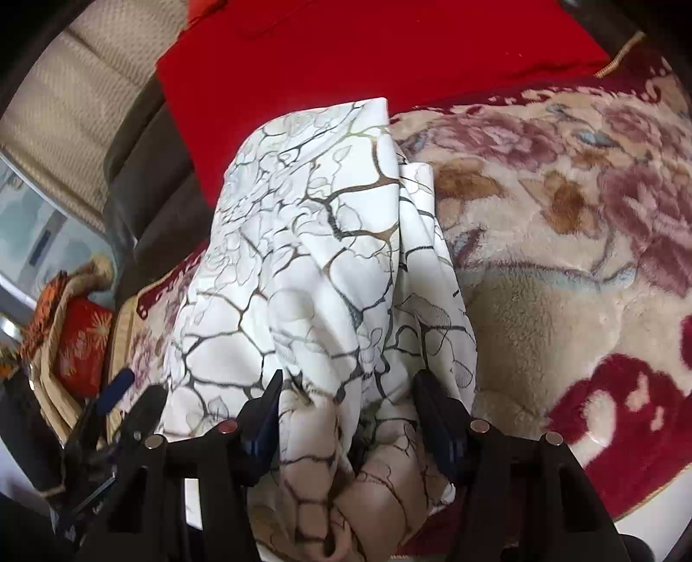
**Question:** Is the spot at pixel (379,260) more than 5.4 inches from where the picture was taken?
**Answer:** nope

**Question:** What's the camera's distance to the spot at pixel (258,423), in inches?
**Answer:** 3.0 inches

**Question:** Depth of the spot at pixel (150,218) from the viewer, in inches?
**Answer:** 25.3 inches

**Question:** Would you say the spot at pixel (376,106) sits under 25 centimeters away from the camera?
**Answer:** yep

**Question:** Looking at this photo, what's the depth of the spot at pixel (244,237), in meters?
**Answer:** 0.170 meters

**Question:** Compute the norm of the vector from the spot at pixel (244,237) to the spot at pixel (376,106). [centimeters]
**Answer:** 13.5 centimeters

